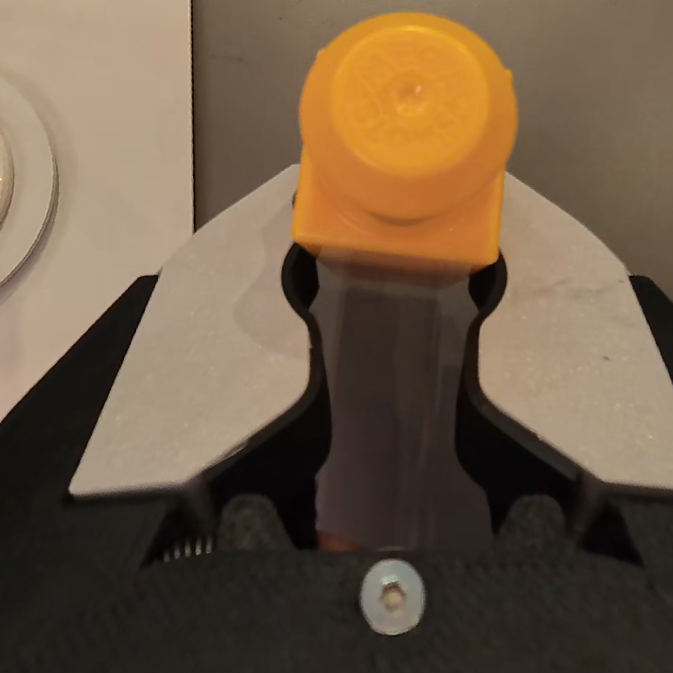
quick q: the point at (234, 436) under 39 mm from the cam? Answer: no
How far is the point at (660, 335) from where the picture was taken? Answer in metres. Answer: 0.078 m from the camera.
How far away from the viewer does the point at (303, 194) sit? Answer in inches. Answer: I'd estimate 3.1 in.
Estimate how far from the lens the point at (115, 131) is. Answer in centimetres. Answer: It's roughly 18.0 cm from the lens.
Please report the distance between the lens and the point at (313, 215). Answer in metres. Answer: The point at (313, 215) sits about 0.079 m away.
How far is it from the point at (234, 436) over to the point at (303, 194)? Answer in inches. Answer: Looks like 1.3 in.
